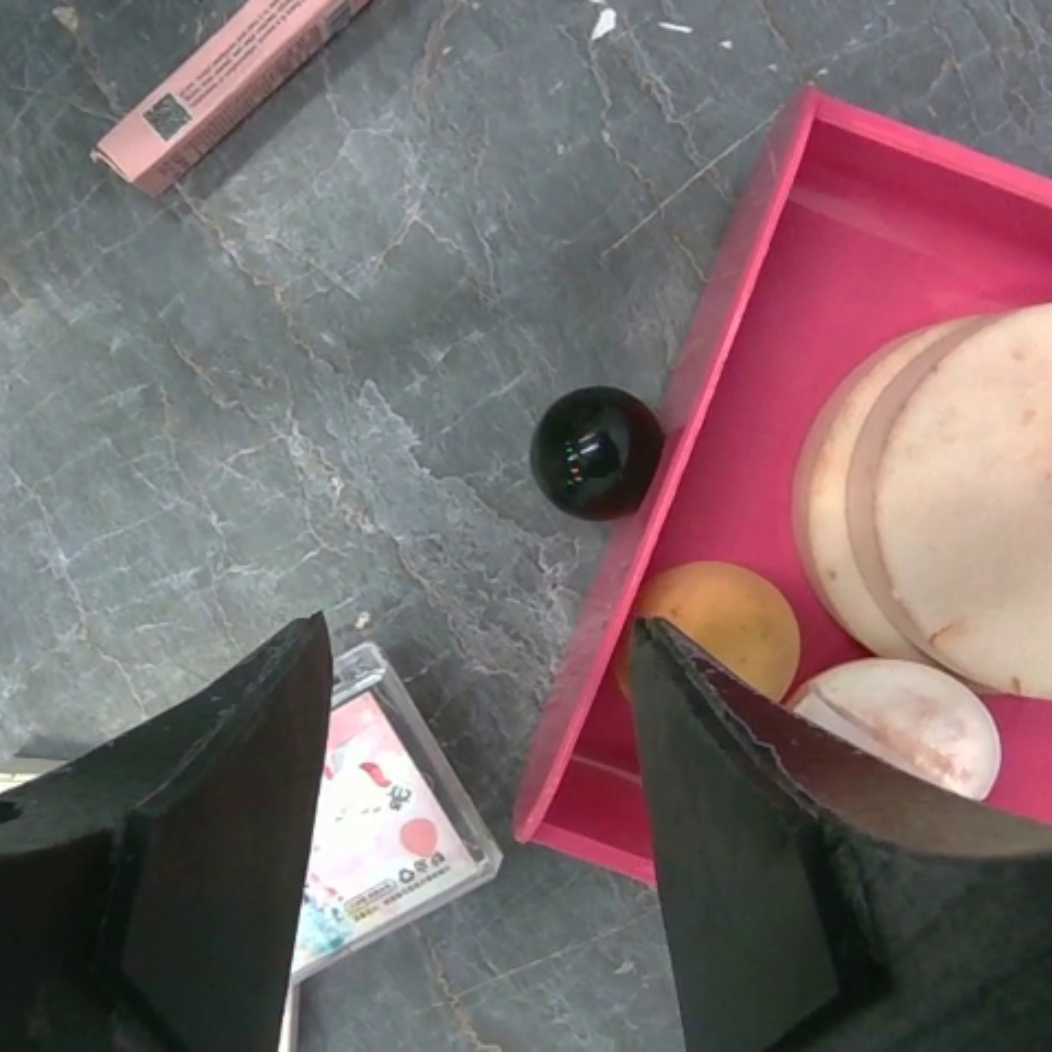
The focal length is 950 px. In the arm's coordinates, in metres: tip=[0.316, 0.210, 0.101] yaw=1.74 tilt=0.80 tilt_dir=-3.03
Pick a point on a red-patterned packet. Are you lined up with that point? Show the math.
Red-patterned packet: pixel (386, 822)
Spot straight below the gripper: (461, 561)
Error right in the picture ~ -0.018 m
Error up in the picture ~ -0.057 m
Picture right, in the arm's axes = (cos(yaw), sin(yaw)) = (cos(1.74), sin(1.74)) = (-0.168, 0.986)
Picture up, in the arm's axes = (-sin(yaw), cos(yaw)) = (-0.986, -0.168)
Move = error right * picture right + error up * picture up = -0.018 * (-0.168, 0.986) + (-0.057) * (-0.986, -0.168) = (0.059, -0.008) m
Goal = tip + move = (0.316, 0.210) + (0.059, -0.008) = (0.375, 0.202) m
Length of the move = sqrt(0.059**2 + (-0.008)**2) = 0.060 m
Lined up (within 0.02 m)? 0.060 >= 0.02, so no
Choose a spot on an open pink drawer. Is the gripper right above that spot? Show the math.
Open pink drawer: pixel (792, 286)
Spot straight below the gripper: (461, 561)
Error right in the picture ~ 0.081 m
Error up in the picture ~ 0.068 m
Picture right, in the arm's axes = (cos(yaw), sin(yaw)) = (cos(1.74), sin(1.74)) = (-0.168, 0.986)
Picture up, in the arm's axes = (-sin(yaw), cos(yaw)) = (-0.986, -0.168)
Move = error right * picture right + error up * picture up = 0.081 * (-0.168, 0.986) + 0.068 * (-0.986, -0.168) = (-0.081, 0.068) m
Goal = tip + move = (0.316, 0.210) + (-0.081, 0.068) = (0.235, 0.278) m
Length of the move = sqrt((-0.081)**2 + 0.068**2) = 0.106 m
Lined up (within 0.02 m)? 0.106 >= 0.02, so no
